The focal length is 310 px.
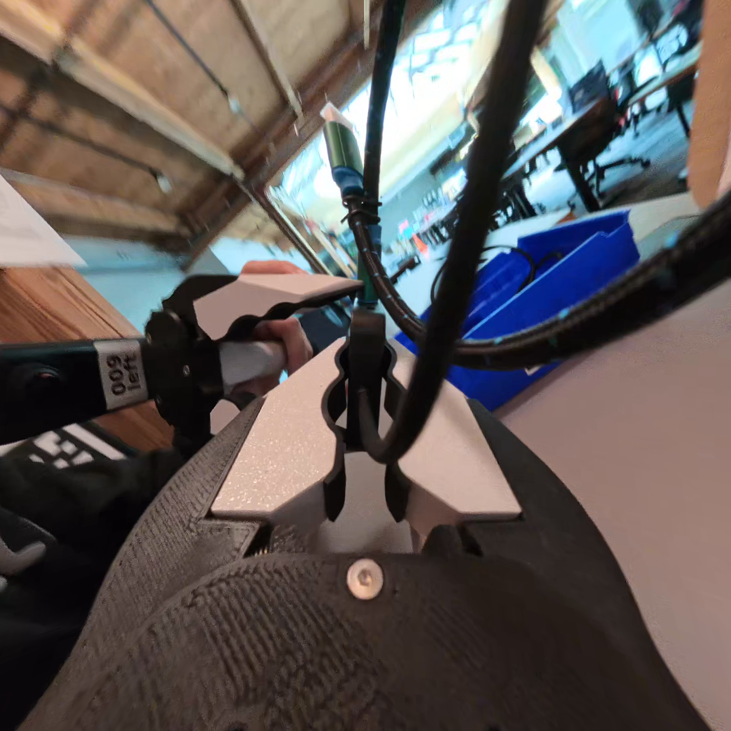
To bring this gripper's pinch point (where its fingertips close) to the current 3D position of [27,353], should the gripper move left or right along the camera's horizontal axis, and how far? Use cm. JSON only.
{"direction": "left", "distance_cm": 15.7}

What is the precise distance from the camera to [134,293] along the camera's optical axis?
388.6 cm

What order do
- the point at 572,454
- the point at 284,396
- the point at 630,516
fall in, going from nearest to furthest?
the point at 284,396, the point at 630,516, the point at 572,454

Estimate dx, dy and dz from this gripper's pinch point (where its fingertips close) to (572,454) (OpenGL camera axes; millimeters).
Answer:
(172, -89, -102)

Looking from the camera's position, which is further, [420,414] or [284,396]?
[284,396]

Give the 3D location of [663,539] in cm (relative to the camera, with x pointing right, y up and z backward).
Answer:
(17.1, -9.9, -17.5)

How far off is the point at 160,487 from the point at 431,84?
6.652 m

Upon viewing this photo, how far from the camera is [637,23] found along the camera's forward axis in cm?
190.3

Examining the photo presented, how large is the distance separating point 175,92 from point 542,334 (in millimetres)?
4540

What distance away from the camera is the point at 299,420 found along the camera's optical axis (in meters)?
0.086

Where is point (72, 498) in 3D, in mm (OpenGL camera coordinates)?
(-313, -143, -328)

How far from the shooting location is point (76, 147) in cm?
284.4

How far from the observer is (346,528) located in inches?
14.96

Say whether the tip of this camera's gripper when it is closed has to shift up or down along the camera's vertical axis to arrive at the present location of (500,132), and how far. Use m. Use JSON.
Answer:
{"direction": "up", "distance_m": 0.022}

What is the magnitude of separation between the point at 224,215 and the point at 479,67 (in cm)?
464.9

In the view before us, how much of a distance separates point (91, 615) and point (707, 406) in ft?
1.078

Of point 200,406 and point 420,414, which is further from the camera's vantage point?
point 200,406

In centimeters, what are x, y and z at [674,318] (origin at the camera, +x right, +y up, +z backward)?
(29.7, 4.5, -29.5)

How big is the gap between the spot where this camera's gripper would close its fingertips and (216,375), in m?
0.104

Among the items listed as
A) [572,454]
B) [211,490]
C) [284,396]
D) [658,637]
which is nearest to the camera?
[211,490]

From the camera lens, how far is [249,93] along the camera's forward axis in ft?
12.426

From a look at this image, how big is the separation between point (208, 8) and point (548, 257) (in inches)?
158.03

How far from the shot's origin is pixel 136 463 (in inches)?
16.26

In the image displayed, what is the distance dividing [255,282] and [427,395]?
0.118 meters

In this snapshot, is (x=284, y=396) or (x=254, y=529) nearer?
(x=254, y=529)

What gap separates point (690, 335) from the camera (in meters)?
0.269

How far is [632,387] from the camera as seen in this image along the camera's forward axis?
267 millimetres
